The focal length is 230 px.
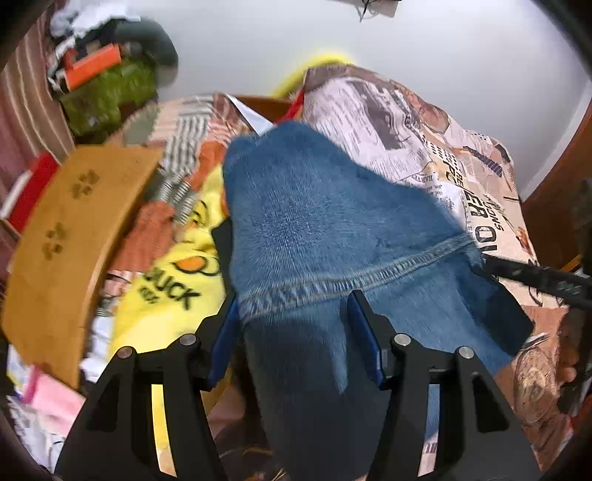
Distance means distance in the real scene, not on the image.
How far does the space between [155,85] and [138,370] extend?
1.529m

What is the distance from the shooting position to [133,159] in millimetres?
343

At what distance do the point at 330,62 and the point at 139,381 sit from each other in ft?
4.205

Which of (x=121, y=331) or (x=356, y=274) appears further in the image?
(x=121, y=331)

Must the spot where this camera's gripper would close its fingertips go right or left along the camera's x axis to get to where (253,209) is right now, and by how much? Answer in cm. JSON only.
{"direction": "left", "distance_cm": 2.8}

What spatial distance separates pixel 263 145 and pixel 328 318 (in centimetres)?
14.6

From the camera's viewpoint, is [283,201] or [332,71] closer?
[283,201]

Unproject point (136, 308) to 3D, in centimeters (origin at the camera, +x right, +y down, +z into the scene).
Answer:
(-14.6, 6.3, 16.2)

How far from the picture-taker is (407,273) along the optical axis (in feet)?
0.455

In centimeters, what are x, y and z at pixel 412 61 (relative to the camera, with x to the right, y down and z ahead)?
(60.8, -92.9, 80.1)

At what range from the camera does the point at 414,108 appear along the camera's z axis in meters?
0.415

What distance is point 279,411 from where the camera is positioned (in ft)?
0.277

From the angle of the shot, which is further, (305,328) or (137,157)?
(137,157)

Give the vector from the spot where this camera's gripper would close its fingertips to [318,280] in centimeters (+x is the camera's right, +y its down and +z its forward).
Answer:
(1.2, -1.3, -1.3)

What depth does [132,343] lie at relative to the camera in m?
0.141

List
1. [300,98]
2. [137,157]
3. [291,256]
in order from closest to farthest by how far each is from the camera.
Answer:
[291,256]
[137,157]
[300,98]

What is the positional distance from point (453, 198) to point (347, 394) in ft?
1.130

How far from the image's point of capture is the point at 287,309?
10.7 centimetres

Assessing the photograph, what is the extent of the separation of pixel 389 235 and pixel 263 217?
8.9 cm

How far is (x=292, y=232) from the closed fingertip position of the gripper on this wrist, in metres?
0.039

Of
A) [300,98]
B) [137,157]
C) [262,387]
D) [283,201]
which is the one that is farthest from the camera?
[300,98]

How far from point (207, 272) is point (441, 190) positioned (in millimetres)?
355

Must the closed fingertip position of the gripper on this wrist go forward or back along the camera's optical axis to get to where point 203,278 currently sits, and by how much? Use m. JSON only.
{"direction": "forward", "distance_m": 0.066}

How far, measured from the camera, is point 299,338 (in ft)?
0.334

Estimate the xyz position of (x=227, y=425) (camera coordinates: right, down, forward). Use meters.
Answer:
(-0.057, 0.154, 0.134)

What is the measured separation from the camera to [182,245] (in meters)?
0.235

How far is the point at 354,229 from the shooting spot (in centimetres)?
14.6
